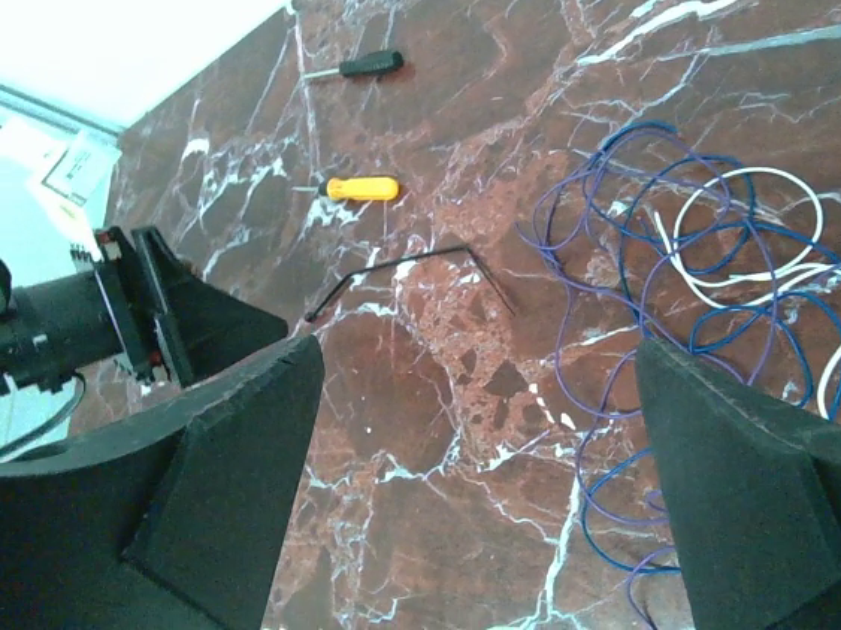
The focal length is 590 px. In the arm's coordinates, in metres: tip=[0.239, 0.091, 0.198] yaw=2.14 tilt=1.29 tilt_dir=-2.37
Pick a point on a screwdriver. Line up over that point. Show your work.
Screwdriver: at (383, 61)
Spot straight below the gripper: (690, 415)
Gap right in the picture ~ -0.221 m
Gap up in the picture ~ 0.315 m
Picture right, in the arm's axes = (cos(yaw), sin(yaw)) = (cos(2.14), sin(2.14)) = (-0.539, 0.842)
Picture up, in the arm's axes = (-sin(yaw), cos(yaw)) = (-0.842, -0.539)
Move = gap right * picture right + gap up * picture up = -0.221 * (-0.539, 0.842) + 0.315 * (-0.842, -0.539) = (-0.146, -0.356) m
New position = tip + move = (0.239, 0.091) + (-0.146, -0.356) = (0.093, -0.265) m
Length of the move = sqrt((-0.146)**2 + (-0.356)**2) = 0.385 m
Lined up before moving (within 0.02 m)? 0.385 >= 0.02, so no
